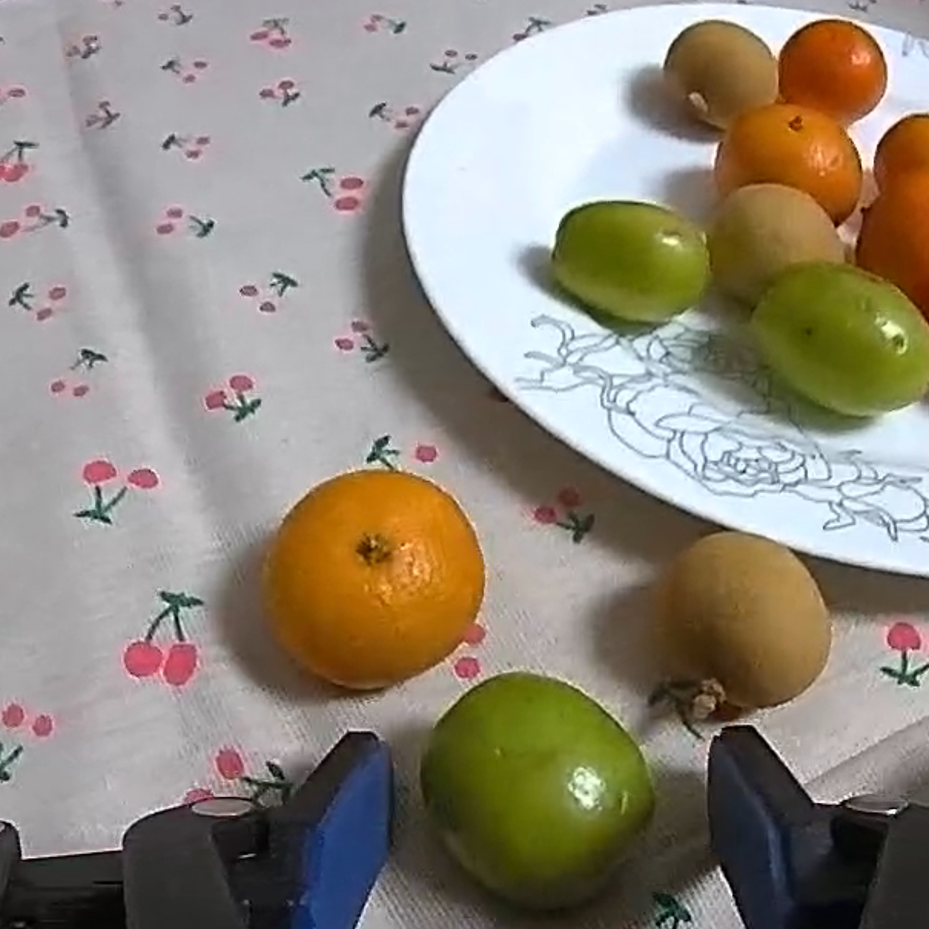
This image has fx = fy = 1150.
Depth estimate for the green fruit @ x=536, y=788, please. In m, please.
About 0.145 m from the camera.
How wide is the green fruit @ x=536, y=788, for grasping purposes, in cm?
3.1 cm, roughly.
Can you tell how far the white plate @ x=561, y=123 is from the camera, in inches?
It's roughly 10.8 in from the lens.
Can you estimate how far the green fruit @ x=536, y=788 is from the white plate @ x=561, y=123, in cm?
That's roughly 18.2 cm.
